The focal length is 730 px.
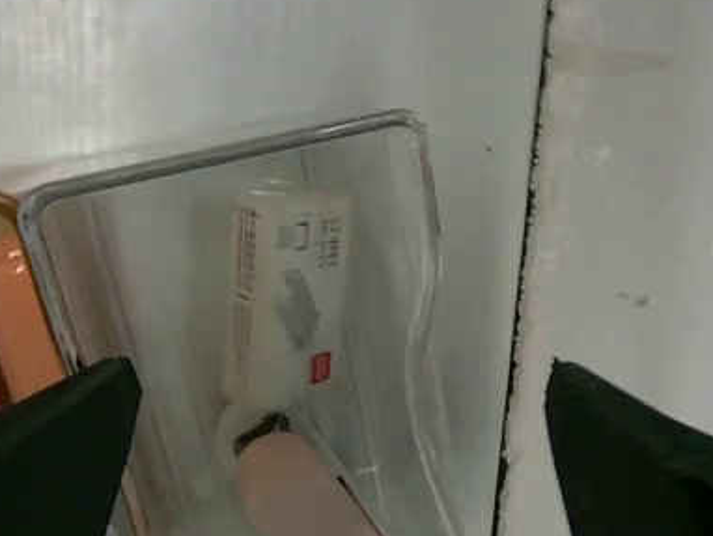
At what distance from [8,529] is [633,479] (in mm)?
86

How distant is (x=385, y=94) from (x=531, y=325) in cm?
8.9

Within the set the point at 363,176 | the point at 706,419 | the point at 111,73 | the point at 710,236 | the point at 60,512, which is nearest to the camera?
the point at 60,512

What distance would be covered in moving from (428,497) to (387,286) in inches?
3.09

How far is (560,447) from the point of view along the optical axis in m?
0.137

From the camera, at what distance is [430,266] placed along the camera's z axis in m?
0.228

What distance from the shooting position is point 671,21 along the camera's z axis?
8.80 inches

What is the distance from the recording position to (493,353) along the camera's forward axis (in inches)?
9.51

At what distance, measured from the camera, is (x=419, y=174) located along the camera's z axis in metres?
0.220

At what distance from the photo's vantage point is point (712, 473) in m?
0.084

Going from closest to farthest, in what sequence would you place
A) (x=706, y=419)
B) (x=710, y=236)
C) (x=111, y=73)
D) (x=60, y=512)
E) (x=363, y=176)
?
1. (x=60, y=512)
2. (x=111, y=73)
3. (x=363, y=176)
4. (x=710, y=236)
5. (x=706, y=419)

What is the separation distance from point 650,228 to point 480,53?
0.270ft

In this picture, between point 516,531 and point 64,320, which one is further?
point 516,531

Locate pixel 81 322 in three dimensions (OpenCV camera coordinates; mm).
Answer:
(-74, 15, 198)

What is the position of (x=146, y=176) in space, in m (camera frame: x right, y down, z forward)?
(-0.057, -0.025, 0.200)

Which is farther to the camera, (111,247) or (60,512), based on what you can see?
(111,247)

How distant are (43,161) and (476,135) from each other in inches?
4.82

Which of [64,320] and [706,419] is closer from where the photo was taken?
[64,320]

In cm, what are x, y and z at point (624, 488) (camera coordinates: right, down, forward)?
(3.9, 3.2, 10.3)

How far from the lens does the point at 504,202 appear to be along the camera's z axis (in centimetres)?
22.9

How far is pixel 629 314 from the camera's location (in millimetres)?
246

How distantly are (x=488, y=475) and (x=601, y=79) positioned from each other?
0.448 feet

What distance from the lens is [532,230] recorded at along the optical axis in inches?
9.13
